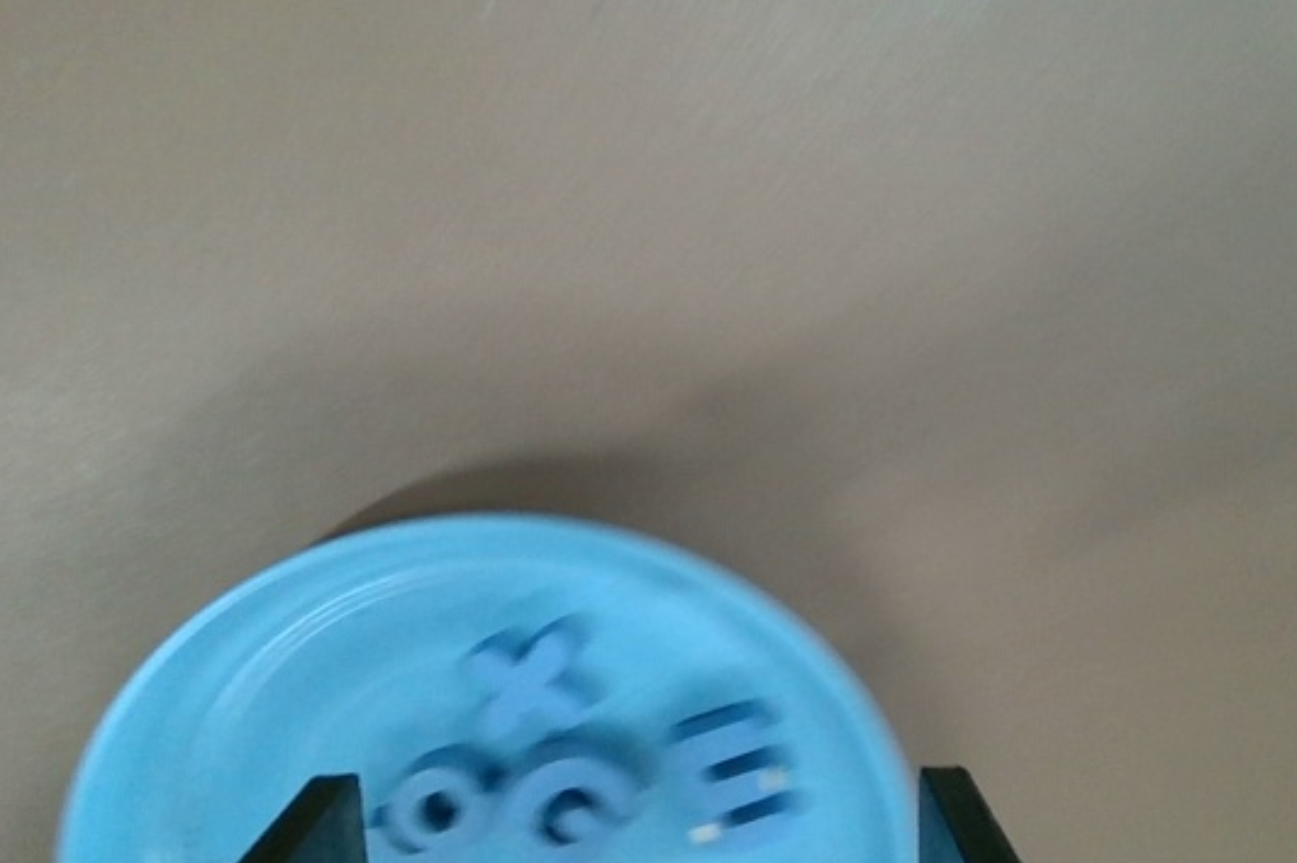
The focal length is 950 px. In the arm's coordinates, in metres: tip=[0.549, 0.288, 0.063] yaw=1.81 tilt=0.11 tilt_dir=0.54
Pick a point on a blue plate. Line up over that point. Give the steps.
Blue plate: pixel (642, 808)
Spot straight below the gripper: (648, 640)
Gap right in the picture: about -0.003 m
Gap up in the picture: about -0.046 m
Picture right, in the arm's axes = (cos(yaw), sin(yaw)) = (cos(1.81), sin(1.81)) = (-0.237, 0.972)
Picture up, in the arm's axes = (-sin(yaw), cos(yaw)) = (-0.972, -0.237)
Move = gap right * picture right + gap up * picture up = -0.003 * (-0.237, 0.972) + (-0.046) * (-0.972, -0.237) = (0.045, 0.008) m
New position = tip + move = (0.549, 0.288) + (0.045, 0.008) = (0.594, 0.296) m
Distance to move = sqrt(0.045^2 + 0.008^2) = 0.046 m
Lined up to begin with (within 0.02 m)? 0.046 >= 0.02, so no
